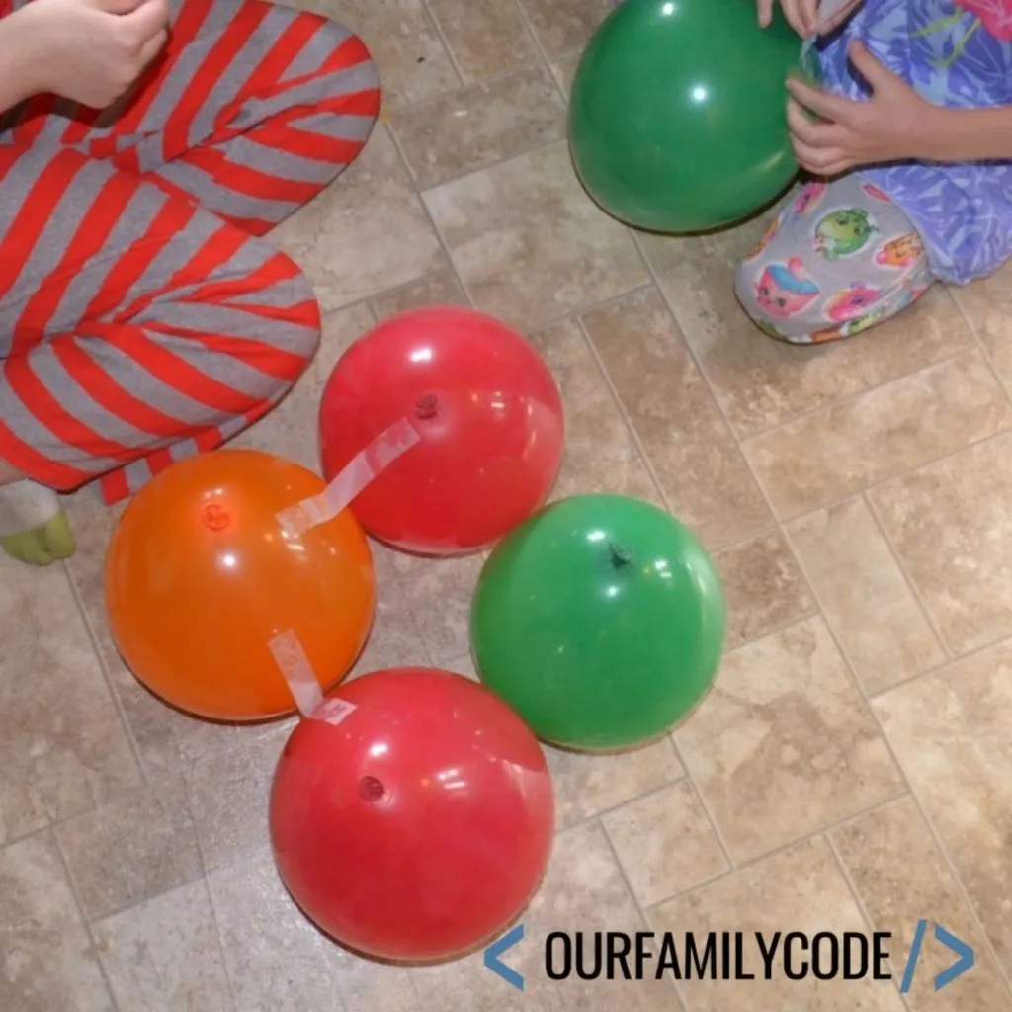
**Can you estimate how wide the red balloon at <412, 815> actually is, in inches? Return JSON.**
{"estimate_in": 8.7}

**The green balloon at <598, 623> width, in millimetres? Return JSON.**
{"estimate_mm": 203}

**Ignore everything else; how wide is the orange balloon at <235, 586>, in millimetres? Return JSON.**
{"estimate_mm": 210}

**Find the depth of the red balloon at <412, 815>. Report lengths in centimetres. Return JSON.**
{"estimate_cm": 145.1}

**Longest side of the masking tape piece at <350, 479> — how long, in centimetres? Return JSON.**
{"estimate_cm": 13.3}

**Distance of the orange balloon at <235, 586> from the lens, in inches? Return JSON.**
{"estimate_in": 59.0}

